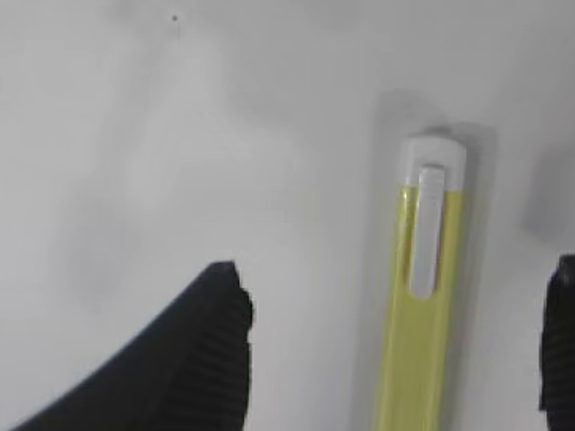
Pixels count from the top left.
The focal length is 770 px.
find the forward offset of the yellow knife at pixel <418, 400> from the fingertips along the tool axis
Roughly 1.5 in.
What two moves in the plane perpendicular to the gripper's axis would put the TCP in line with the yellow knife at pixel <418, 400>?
0.3 in right, 2.4 in down.
